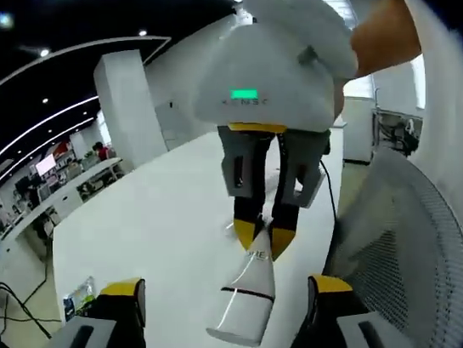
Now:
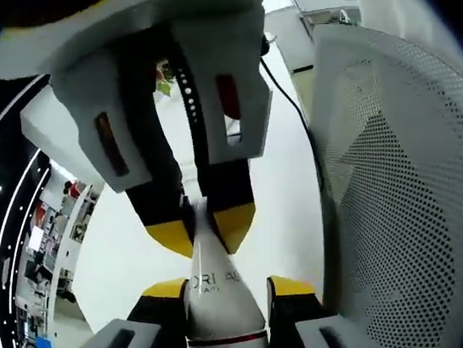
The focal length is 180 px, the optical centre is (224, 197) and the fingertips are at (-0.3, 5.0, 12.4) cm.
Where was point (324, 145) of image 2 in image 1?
[344, 233]
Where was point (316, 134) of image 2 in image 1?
[341, 226]
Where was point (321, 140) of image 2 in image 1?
[343, 232]
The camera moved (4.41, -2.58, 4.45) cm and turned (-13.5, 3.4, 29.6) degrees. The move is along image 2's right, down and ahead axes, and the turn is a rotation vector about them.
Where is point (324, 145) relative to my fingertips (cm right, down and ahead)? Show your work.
In image 1: (344, 233)
Lens distortion: too large to triangulate
Depth ≈ 21.2 cm
Right of the camera ≈ 13.9 cm
Down from the camera ≈ -7.3 cm
Offset = (right, down, depth) - fingertips = (13.9, -7.3, 21.2) - (-0.3, 5.0, 12.4) = (14.2, -12.3, 8.8) cm
If I closed now, would that point be between the fingertips? no
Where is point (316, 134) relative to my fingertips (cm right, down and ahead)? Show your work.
In image 1: (341, 226)
Lens distortion: too large to triangulate
Depth ≈ 23.5 cm
Right of the camera ≈ 14.0 cm
Down from the camera ≈ -9.6 cm
Offset = (right, down, depth) - fingertips = (14.0, -9.6, 23.5) - (-0.3, 5.0, 12.4) = (14.3, -14.6, 11.1) cm
If I closed now, would that point be between the fingertips? no
